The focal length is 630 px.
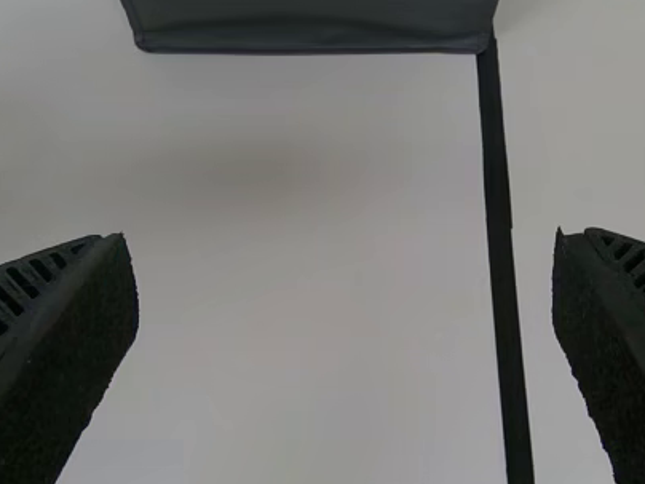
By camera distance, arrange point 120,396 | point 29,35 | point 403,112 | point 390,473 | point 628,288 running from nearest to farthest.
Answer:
point 628,288 < point 390,473 < point 120,396 < point 403,112 < point 29,35

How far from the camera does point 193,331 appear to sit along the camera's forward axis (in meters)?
0.446

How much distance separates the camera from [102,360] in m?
0.108

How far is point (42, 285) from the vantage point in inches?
3.99

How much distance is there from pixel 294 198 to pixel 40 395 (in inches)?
15.54

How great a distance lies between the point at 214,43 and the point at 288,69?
63mm

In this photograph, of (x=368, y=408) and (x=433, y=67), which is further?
(x=433, y=67)

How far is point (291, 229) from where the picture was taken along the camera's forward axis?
0.470 metres

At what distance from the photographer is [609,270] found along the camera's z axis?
9.5 cm

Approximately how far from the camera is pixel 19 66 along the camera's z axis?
1.756 ft

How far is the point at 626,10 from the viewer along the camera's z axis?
53.1 cm

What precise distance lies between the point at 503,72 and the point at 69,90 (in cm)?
35.8

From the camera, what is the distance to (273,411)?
0.424 m

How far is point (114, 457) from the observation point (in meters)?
0.420

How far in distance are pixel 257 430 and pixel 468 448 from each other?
0.138 meters

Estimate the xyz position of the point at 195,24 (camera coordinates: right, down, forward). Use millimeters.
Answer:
(-101, -174, 507)

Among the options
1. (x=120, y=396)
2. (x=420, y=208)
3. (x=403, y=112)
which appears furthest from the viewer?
(x=403, y=112)

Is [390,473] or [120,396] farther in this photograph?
[120,396]

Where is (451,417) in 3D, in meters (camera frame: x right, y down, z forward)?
(0.086, 0.116, 0.415)

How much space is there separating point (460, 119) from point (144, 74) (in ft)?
0.862

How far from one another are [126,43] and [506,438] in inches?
17.00

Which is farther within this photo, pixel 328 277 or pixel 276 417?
pixel 328 277

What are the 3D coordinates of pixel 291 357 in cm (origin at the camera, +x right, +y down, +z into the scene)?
(-2.0, 7.8, 43.6)
